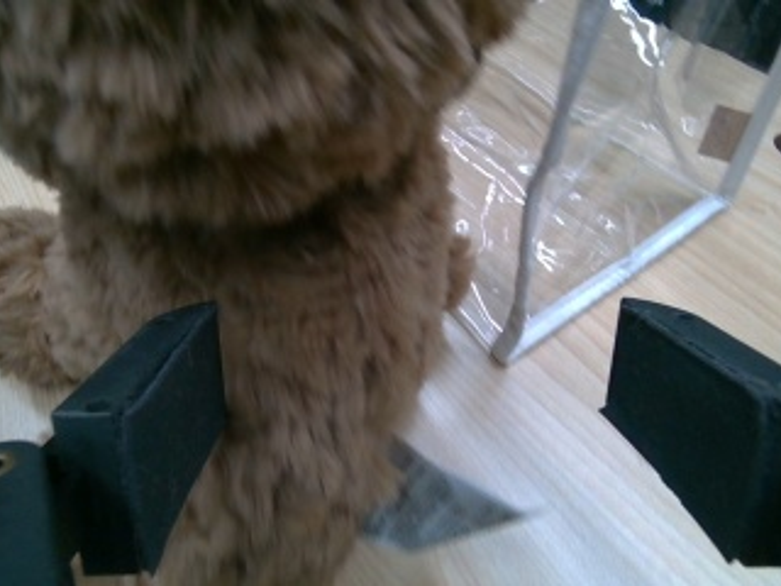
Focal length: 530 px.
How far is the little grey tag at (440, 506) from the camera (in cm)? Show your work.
Actual span ≈ 3.1 cm
Edges: (414, 550), (457, 479)
Apparent span = √((457 − 414)² + (550 − 479)²) = 83 px
Distance = focal length × actual span / apparent span = 530 × 3.1 / 83 = 19.8 cm
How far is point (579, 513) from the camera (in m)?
0.199
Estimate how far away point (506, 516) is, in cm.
19.7
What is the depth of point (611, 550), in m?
0.191
